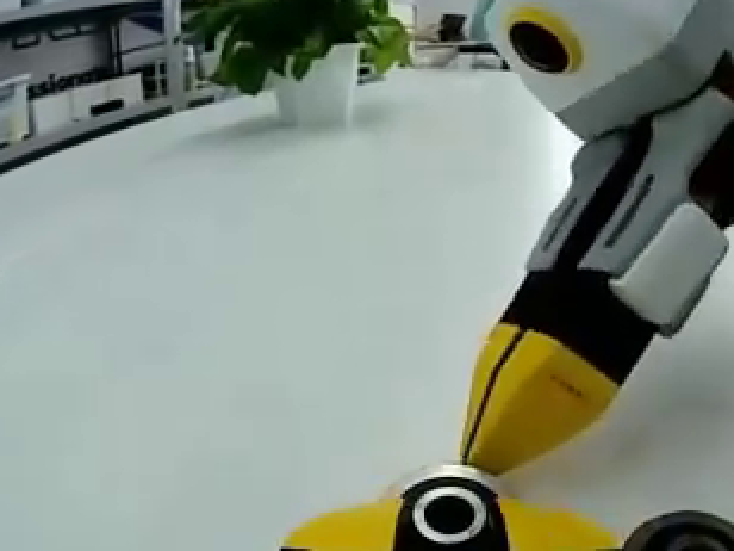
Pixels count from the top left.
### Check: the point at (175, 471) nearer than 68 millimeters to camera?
No.

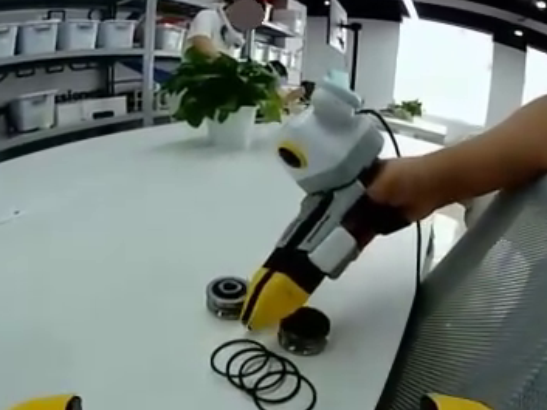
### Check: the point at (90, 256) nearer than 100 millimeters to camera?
No.

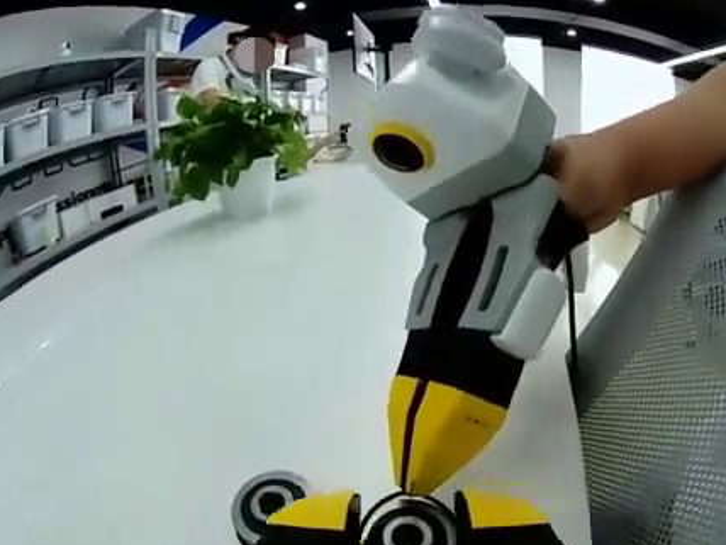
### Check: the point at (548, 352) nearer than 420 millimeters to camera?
Yes.

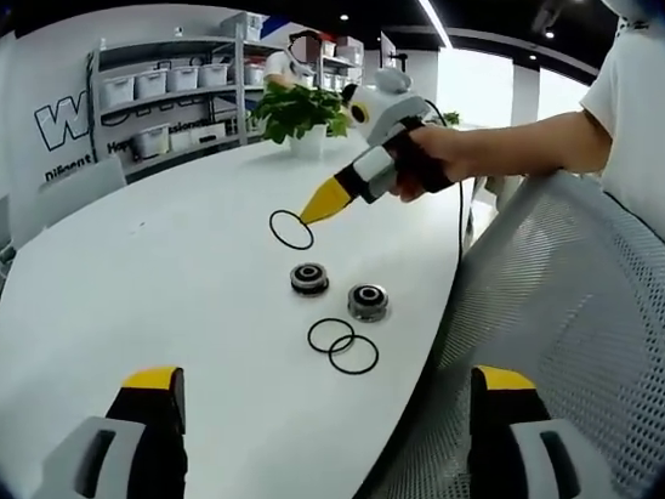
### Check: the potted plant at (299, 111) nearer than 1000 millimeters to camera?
Yes.

